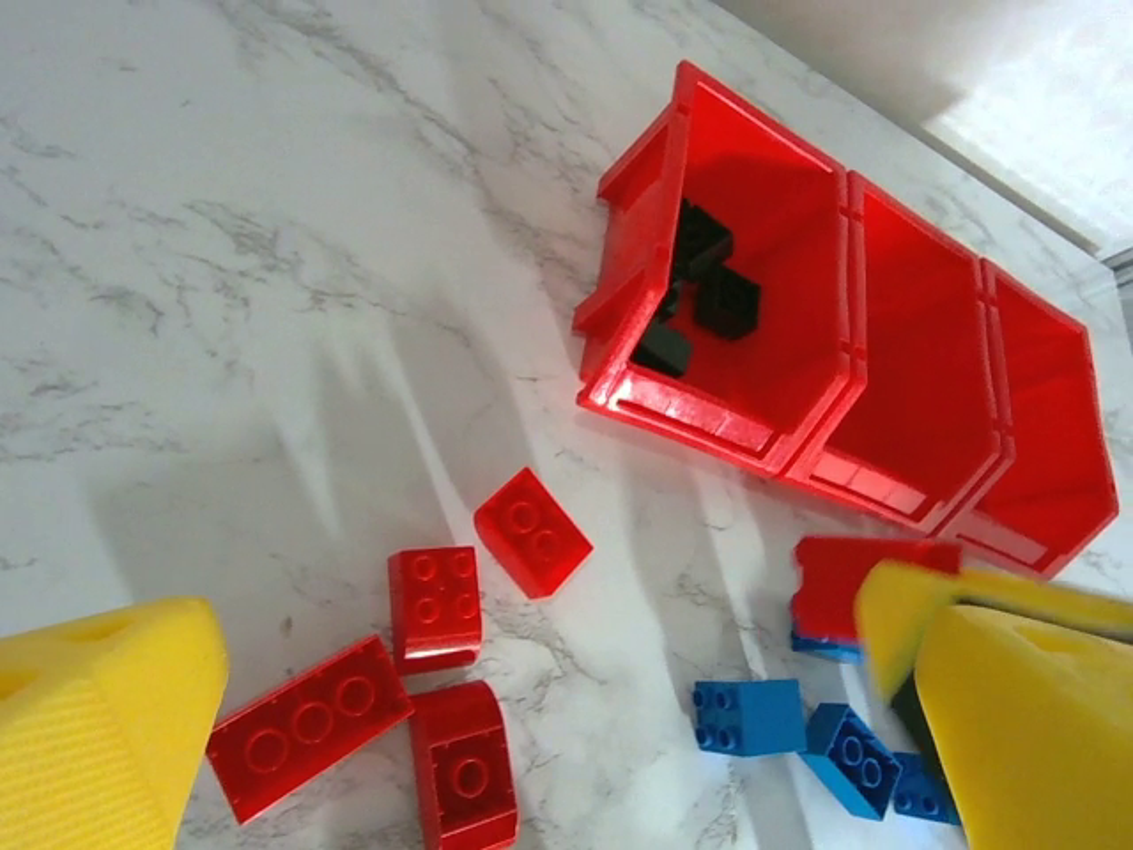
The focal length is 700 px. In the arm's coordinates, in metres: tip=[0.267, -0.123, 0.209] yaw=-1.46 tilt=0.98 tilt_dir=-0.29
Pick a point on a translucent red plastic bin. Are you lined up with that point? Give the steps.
Translucent red plastic bin: at (891, 388)
Where the gripper would land if it went straight down: (303, 659)
Gap right in the image ≈ 0.345 m
Gap up in the image ≈ 0.179 m
Image right, in the arm's axes = (cos(yaw), sin(yaw)) = (cos(-1.46), sin(-1.46)) = (0.111, -0.994)
Image up, in the arm's axes = (-sin(yaw), cos(yaw)) = (0.994, 0.111)
Move = gap right · image right + gap up · image up = 0.345 · (0.111, -0.994) + 0.179 · (0.994, 0.111) = (0.216, -0.323) m
New position = tip + move = (0.267, -0.123) + (0.216, -0.323) = (0.483, -0.446) m
Distance to move = √(0.216² + (-0.323)²) = 0.389 m
Lined up (within 0.02 m)? 0.389 ≥ 0.02, so no
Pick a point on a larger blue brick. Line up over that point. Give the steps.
Larger blue brick: at (746, 718)
Where the gripper would land if it went straight down: (303, 659)
Gap right in the image ≈ 0.187 m
Gap up in the image ≈ -0.020 m
Image right, in the arm's axes = (cos(yaw), sin(yaw)) = (cos(-1.46), sin(-1.46)) = (0.111, -0.994)
Image up, in the arm's axes = (-sin(yaw), cos(yaw)) = (0.994, 0.111)
Move = gap right · image right + gap up · image up = 0.187 · (0.111, -0.994) + (-0.020) · (0.994, 0.111) = (0.001, -0.188) m
New position = tip + move = (0.267, -0.123) + (0.001, -0.188) = (0.268, -0.311) m
Distance to move = √(0.001² + (-0.188)²) = 0.188 m
Lined up before moving (within 0.02 m)? 0.188 ≥ 0.02, so no
